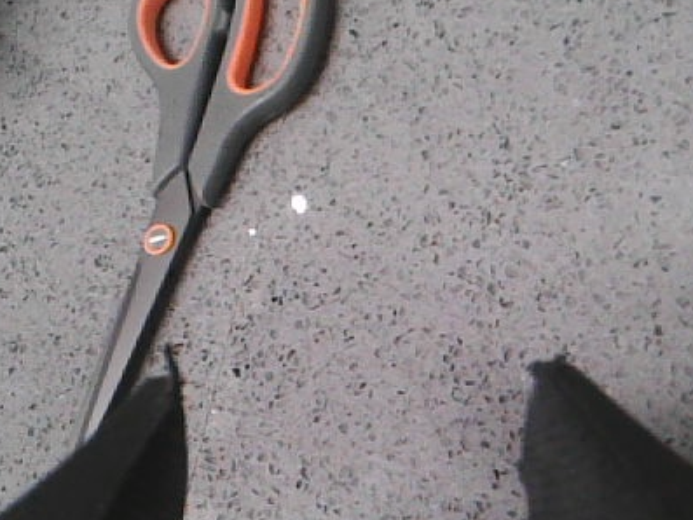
Operator: The surface at (388, 381) or the surface at (119, 302): which one is nearer the camera?
A: the surface at (119, 302) B: the surface at (388, 381)
Robot: B: the surface at (388, 381)
Operator: Which sits closer to the camera, the surface at (632, 414) or the surface at (54, 391), in this frame?
A: the surface at (54, 391) B: the surface at (632, 414)
Robot: B: the surface at (632, 414)
Operator: Work out whether the surface at (152, 82) or the surface at (344, 362) is the more distant one.
A: the surface at (344, 362) B: the surface at (152, 82)
Robot: B: the surface at (152, 82)
Operator: Estimate how far from the lens the surface at (114, 86) is.
A: 870 millimeters B: 190 millimeters C: 524 millimeters D: 315 millimeters
Robot: D: 315 millimeters
Operator: What's the spatial distance between the surface at (632, 414) and the surface at (119, 302)?
A: 74 millimeters B: 16 millimeters C: 162 millimeters D: 34 millimeters
Robot: C: 162 millimeters
